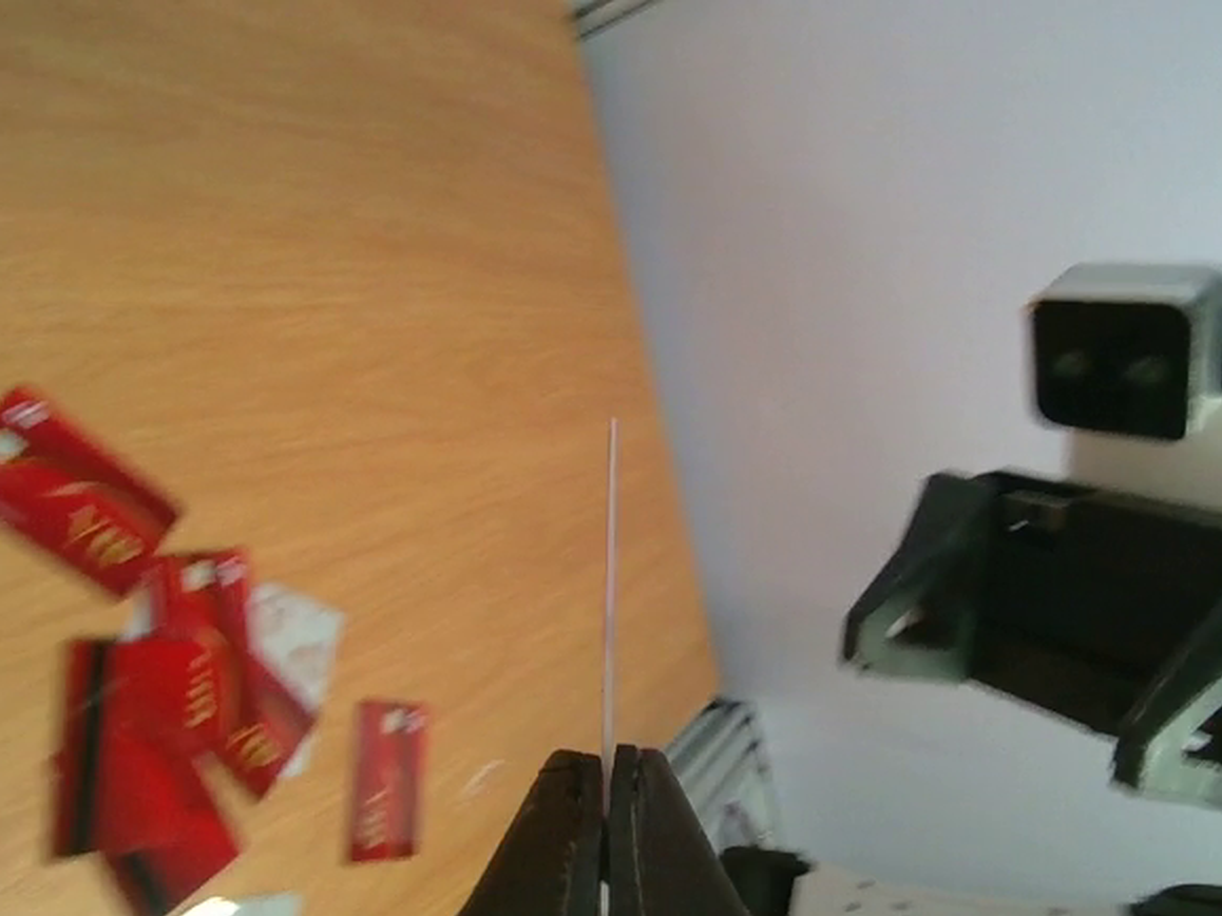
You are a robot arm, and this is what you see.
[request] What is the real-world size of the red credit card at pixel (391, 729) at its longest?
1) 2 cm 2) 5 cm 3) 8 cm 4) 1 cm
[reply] 3)
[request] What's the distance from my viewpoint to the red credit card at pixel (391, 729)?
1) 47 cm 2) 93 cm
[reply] 1)
